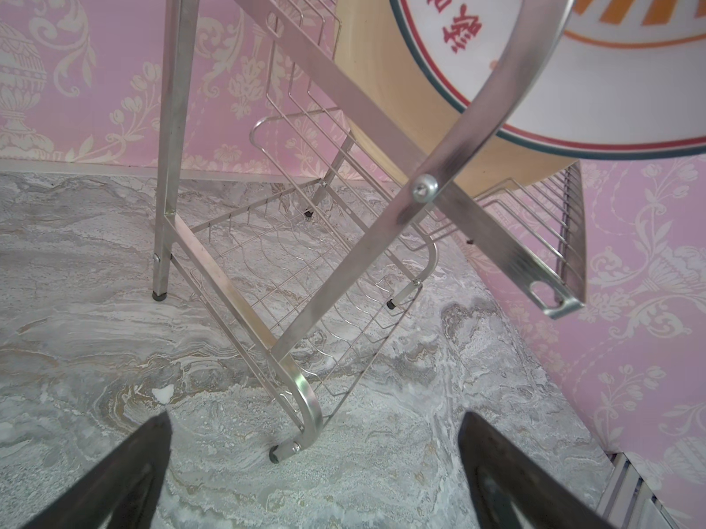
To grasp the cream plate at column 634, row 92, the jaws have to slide right.
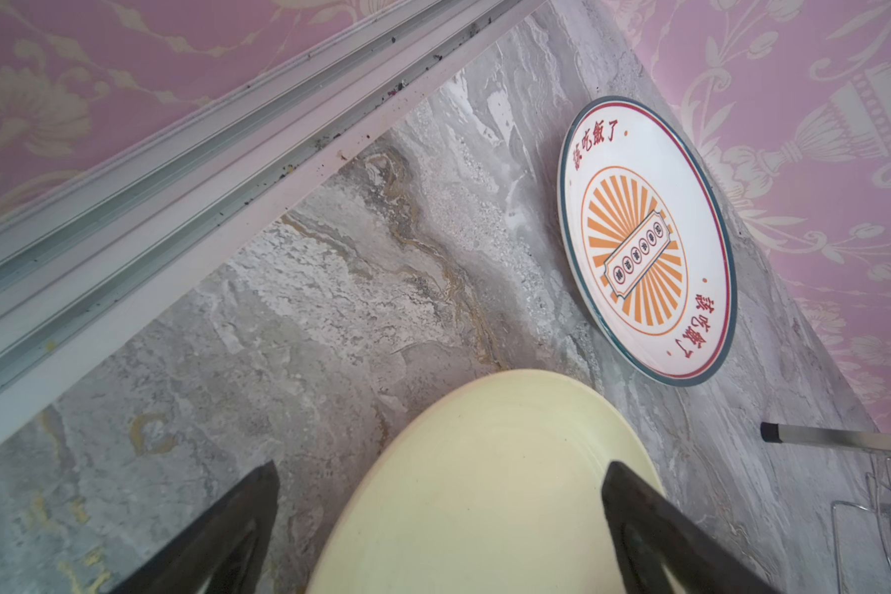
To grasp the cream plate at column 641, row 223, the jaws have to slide right.
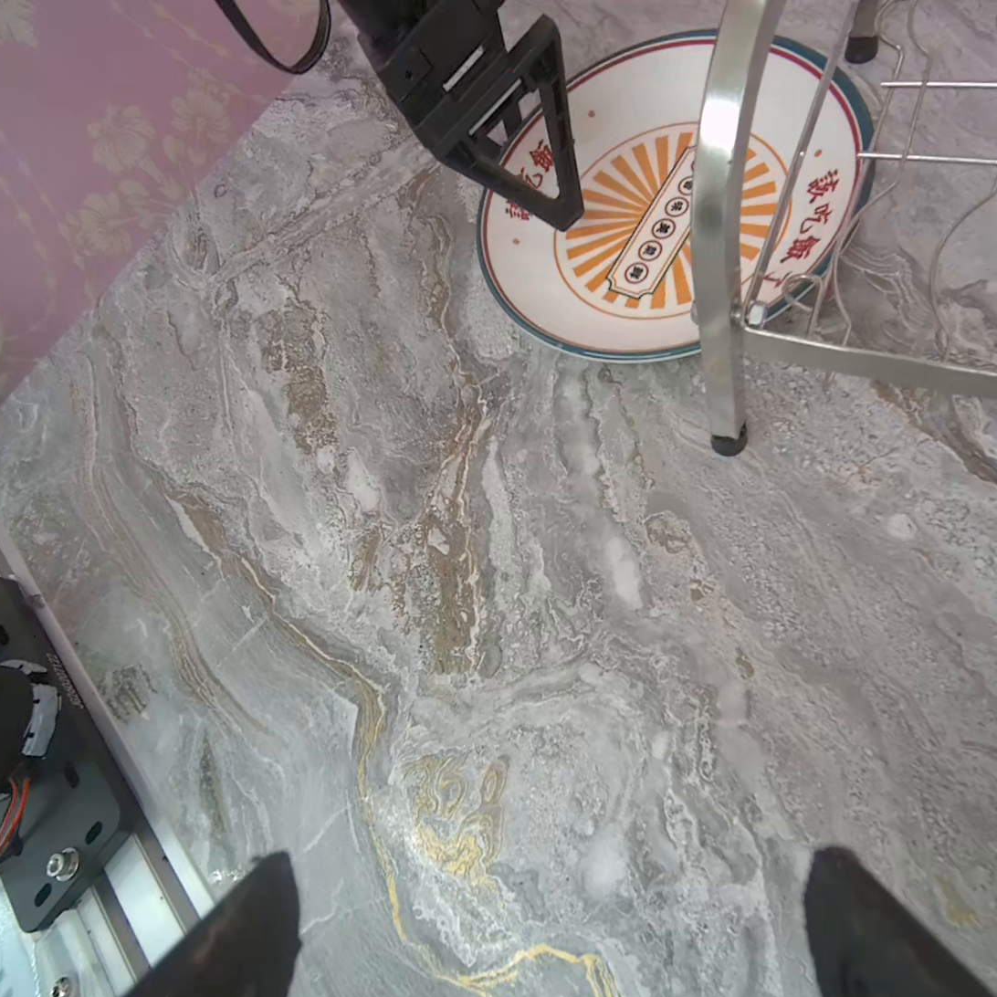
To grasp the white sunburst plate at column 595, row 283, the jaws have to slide right.
